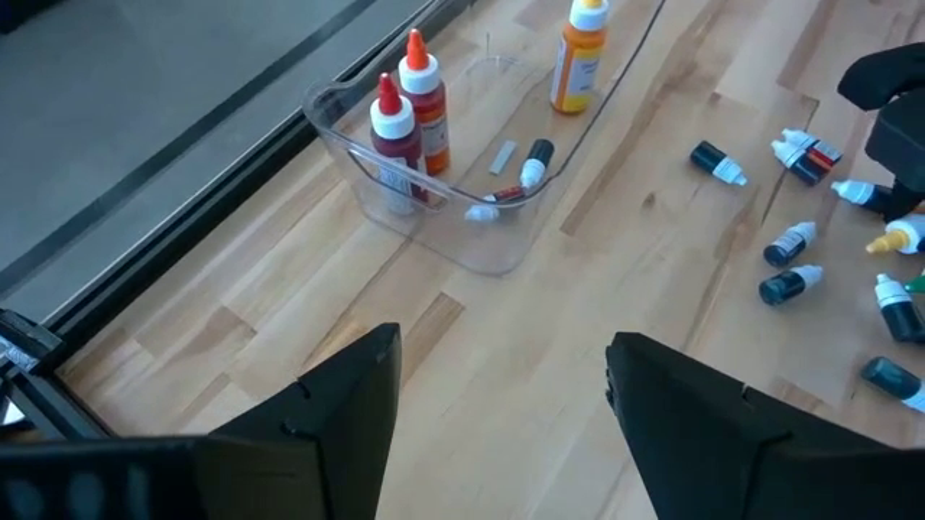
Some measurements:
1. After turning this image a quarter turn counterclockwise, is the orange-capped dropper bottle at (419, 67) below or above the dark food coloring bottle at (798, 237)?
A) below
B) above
A
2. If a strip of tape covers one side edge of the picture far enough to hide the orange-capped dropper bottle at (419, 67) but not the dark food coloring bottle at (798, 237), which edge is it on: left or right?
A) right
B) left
B
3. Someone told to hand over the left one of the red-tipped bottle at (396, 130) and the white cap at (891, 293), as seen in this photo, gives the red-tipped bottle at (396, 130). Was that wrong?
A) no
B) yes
A
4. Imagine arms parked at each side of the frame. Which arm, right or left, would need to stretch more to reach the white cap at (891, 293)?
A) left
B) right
A
